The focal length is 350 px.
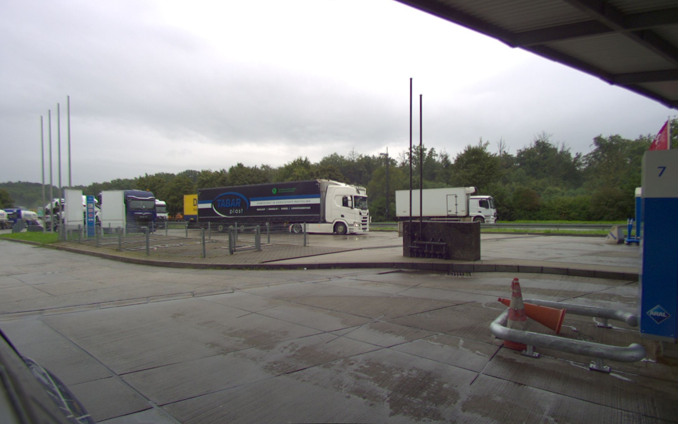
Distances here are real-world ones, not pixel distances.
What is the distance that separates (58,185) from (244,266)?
25.2 meters

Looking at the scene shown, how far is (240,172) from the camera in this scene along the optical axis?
200 ft

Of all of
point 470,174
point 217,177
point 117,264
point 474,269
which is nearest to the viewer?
point 474,269

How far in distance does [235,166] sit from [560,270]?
63.5 metres

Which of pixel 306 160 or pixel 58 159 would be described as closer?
pixel 58 159

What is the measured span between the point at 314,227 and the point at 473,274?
60.0 ft

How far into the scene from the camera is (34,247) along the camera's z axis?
19.6 m

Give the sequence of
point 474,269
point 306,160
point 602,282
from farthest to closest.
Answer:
1. point 306,160
2. point 474,269
3. point 602,282

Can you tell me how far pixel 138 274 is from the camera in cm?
946

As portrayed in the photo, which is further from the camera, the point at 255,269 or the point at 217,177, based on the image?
the point at 217,177

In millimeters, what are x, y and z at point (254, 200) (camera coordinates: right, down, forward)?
(-6608, -835, 29375)

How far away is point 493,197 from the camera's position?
132 ft

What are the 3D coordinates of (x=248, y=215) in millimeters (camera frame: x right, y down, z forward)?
(-7216, 349, 29670)

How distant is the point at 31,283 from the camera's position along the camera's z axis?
27.5ft

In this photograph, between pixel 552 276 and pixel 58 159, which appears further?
pixel 58 159

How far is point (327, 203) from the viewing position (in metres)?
26.0

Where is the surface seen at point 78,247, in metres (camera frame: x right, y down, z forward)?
(-11.95, 1.65, 16.51)

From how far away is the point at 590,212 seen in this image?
123 ft

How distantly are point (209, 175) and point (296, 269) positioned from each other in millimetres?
59339

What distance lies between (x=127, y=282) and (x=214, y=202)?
24.4 m

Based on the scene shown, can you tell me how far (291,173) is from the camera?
55913 millimetres

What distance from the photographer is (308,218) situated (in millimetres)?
26736

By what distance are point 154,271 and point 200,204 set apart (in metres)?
24.1
